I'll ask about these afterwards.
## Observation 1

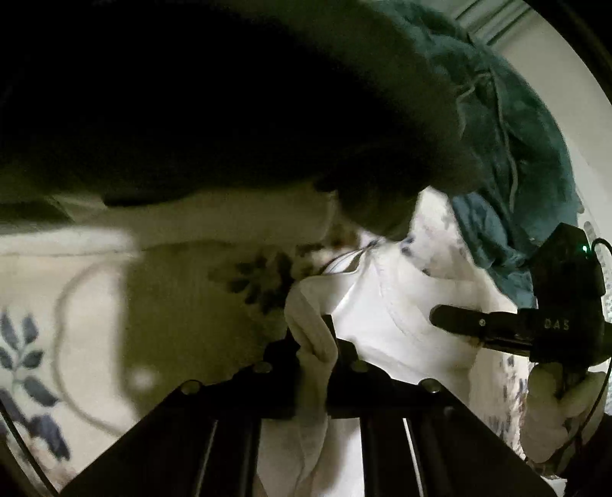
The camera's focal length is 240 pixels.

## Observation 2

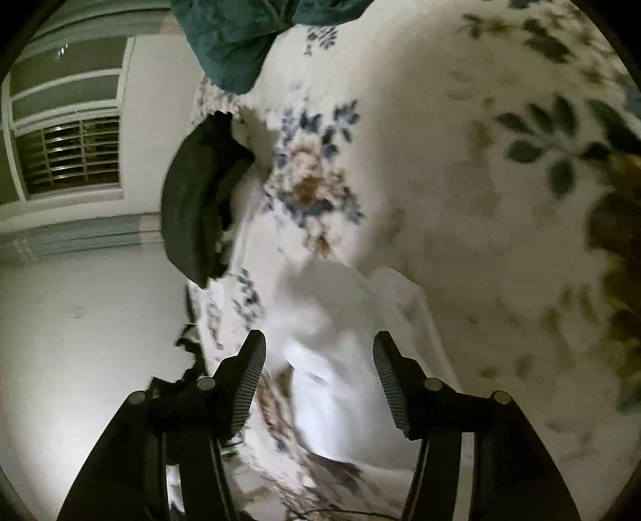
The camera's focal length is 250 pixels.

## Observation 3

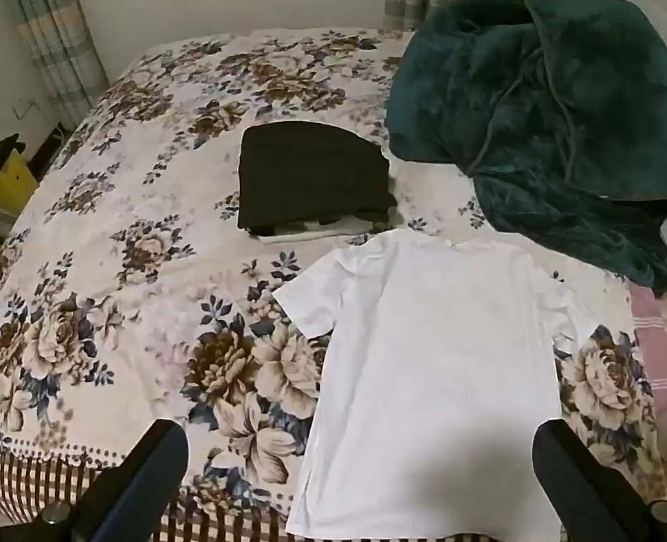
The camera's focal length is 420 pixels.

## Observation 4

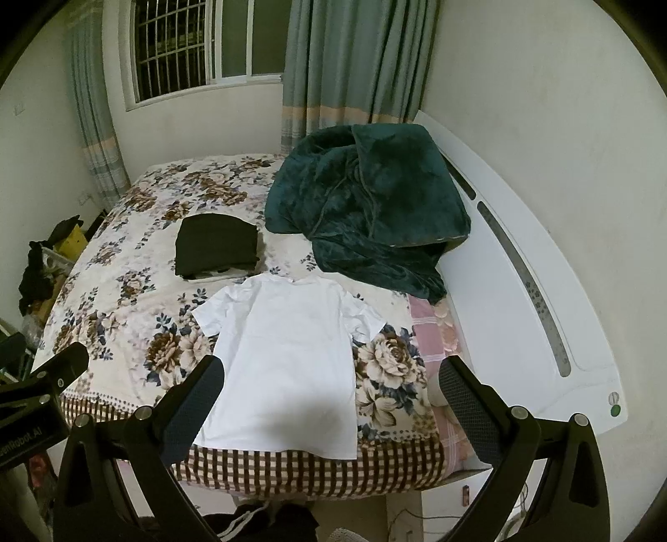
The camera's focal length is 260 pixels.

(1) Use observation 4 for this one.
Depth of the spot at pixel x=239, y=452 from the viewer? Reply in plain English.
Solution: 508 millimeters from the camera.
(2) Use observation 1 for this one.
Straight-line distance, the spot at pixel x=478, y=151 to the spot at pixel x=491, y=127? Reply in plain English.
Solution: Best guess: 90 millimeters.
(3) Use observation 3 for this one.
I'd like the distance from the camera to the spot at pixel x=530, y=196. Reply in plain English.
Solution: Approximately 902 millimeters.
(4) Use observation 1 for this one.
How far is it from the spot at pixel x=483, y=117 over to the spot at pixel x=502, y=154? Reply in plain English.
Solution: That's roughly 89 millimeters.
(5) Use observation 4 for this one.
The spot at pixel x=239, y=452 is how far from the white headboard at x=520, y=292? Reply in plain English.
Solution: My estimate is 887 millimeters.
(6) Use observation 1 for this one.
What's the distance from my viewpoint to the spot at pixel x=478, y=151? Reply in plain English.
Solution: It's roughly 347 millimeters from the lens.
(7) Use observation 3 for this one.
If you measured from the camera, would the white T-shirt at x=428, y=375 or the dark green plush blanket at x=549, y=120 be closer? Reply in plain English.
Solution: The white T-shirt is closer.
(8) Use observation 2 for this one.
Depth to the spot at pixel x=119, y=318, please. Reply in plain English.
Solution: 1588 millimeters.
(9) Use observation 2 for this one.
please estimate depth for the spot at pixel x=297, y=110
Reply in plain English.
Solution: It's 288 millimeters away.
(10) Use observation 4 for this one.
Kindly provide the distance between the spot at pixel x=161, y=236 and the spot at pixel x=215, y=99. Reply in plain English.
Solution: approx 1161 millimeters
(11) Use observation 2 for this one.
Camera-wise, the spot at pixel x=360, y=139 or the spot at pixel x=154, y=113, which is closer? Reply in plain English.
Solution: I'd say the spot at pixel x=360, y=139.
